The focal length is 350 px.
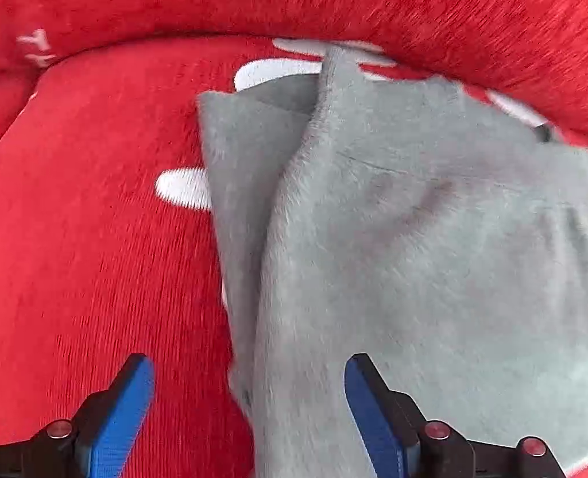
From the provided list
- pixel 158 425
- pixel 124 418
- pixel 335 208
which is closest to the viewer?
pixel 124 418

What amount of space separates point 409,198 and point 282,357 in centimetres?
11.8

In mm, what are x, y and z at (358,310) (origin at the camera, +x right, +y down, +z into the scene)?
(33, 35, 172)

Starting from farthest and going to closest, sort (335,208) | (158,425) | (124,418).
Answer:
1. (335,208)
2. (158,425)
3. (124,418)

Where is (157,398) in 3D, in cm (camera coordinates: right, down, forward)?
(-6.2, 7.4, 14.3)

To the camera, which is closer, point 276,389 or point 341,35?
point 276,389

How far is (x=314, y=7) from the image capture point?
19.2 cm

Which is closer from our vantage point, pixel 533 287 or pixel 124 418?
pixel 124 418

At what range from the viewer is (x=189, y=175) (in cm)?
18.9

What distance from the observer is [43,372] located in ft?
0.453

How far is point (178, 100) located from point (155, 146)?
3.9cm

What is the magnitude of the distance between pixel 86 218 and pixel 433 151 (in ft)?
0.723

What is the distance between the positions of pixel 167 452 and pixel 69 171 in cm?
16.9

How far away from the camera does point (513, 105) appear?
28.3 centimetres

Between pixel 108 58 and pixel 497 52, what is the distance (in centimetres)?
29.2

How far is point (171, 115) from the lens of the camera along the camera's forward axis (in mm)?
203

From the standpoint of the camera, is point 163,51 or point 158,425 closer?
point 158,425

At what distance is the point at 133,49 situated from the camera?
0.218m

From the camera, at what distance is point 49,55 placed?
0.203 m

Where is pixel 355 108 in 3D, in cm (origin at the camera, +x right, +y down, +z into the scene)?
(4.1, -8.5, 21.8)

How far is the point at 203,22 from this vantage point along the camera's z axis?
0.668 ft

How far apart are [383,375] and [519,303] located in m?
0.118

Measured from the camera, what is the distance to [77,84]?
20.8 cm
